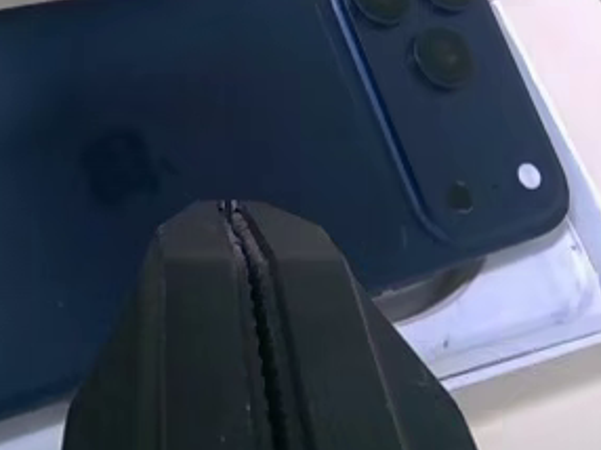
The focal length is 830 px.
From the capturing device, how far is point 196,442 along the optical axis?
60 mm

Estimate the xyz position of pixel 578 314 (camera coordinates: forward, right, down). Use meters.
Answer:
(0.222, 0.068, 0.022)

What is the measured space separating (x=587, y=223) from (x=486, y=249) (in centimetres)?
4.9

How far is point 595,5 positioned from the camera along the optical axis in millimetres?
277

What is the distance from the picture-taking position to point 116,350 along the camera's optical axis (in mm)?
69

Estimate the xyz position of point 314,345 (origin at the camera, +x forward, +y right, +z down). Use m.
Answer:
(0.069, 0.001, 0.010)

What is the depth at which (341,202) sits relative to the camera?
0.606ft

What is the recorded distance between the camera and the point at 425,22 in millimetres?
212

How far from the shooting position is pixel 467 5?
0.714 feet

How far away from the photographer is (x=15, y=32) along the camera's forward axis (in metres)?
0.164

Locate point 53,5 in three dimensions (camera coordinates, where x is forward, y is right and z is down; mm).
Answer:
(171, -53, -47)

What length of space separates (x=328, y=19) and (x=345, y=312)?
0.140 metres

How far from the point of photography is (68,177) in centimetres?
15.8

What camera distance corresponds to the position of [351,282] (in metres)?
0.077
